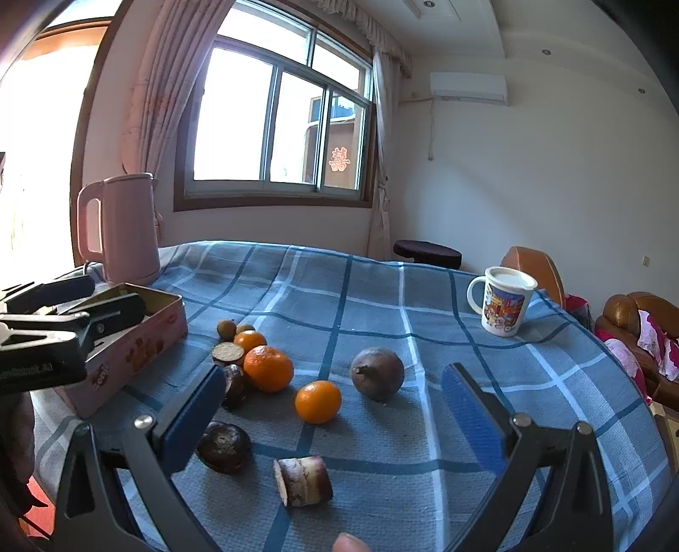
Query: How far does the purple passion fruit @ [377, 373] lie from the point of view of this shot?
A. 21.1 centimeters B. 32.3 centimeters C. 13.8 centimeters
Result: A.
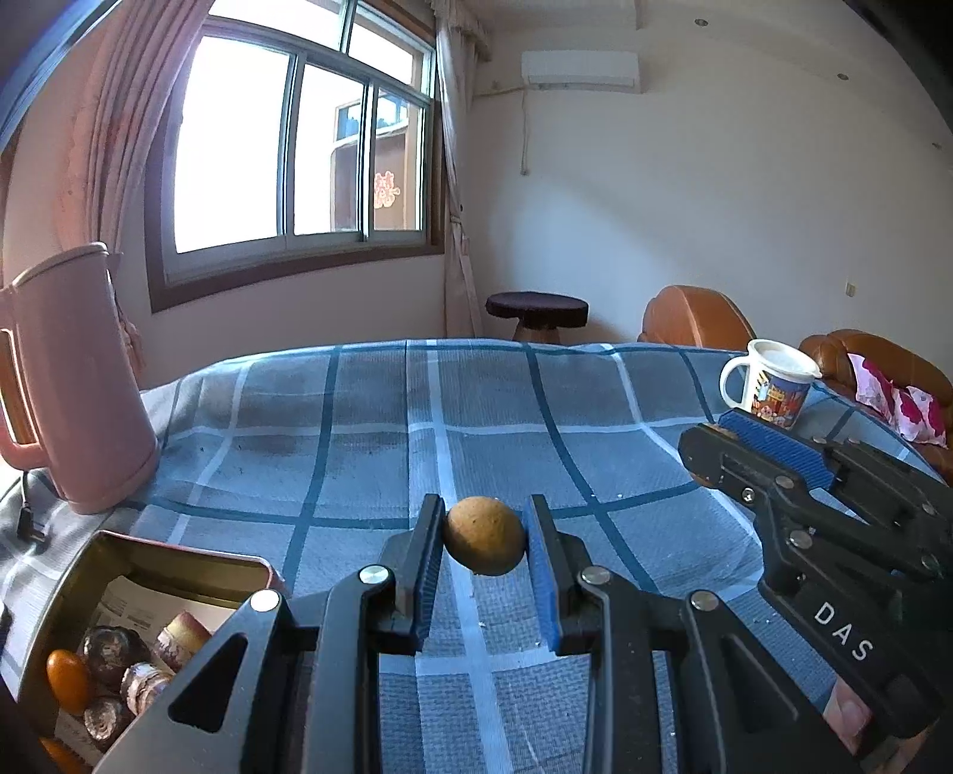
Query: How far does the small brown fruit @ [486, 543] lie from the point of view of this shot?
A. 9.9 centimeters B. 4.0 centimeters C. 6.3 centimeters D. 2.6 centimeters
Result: A.
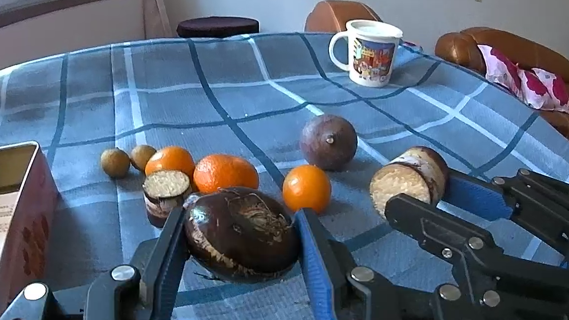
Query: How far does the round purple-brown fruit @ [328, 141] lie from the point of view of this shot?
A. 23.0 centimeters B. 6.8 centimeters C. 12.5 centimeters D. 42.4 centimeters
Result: A.
